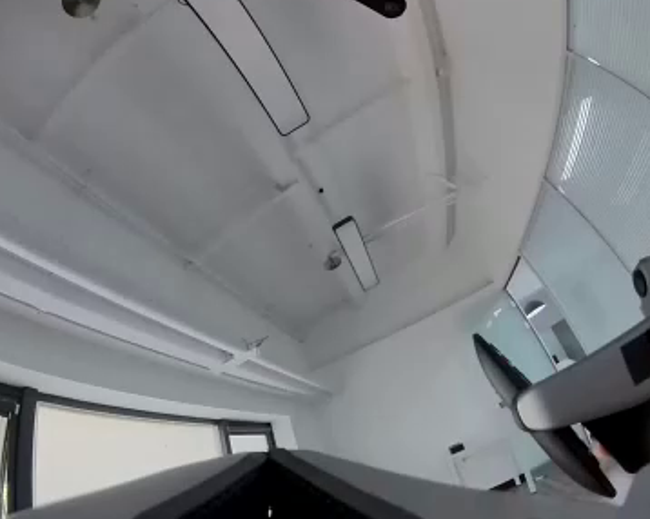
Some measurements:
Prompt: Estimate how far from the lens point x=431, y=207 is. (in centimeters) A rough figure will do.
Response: 316 cm.

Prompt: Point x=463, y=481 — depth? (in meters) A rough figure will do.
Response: 2.55 m from the camera.

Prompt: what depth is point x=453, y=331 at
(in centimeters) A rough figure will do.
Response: 367 cm.

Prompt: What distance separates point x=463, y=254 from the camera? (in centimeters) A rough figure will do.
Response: 423 cm, roughly.

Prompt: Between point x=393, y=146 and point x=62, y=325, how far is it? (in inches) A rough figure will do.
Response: I'd say 118 in.

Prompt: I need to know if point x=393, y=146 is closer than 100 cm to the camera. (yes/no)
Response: No.

